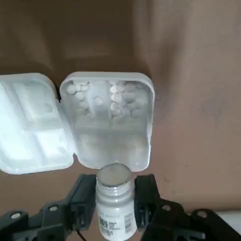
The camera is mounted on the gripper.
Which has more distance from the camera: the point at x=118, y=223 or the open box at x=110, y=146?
Measured from the camera, the farther of the open box at x=110, y=146 and the point at x=118, y=223 is the open box at x=110, y=146.
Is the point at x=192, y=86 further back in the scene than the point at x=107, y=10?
yes
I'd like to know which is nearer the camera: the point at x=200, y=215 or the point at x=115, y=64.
Looking at the point at x=200, y=215 and the point at x=115, y=64, the camera sits closer to the point at x=200, y=215.
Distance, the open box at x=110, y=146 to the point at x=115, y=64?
The distance of the open box at x=110, y=146 from the point at x=115, y=64 is about 7.9 centimetres.
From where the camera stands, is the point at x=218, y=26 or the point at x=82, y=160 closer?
In this photo, of the point at x=218, y=26 and the point at x=82, y=160, the one closer to the camera is the point at x=218, y=26.
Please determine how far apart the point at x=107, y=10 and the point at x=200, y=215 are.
distance from the point at x=107, y=10 to the point at x=200, y=215 is roughly 13.7 centimetres
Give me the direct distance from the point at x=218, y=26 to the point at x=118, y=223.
The point at x=218, y=26 and the point at x=118, y=223 are 15.2 centimetres apart.
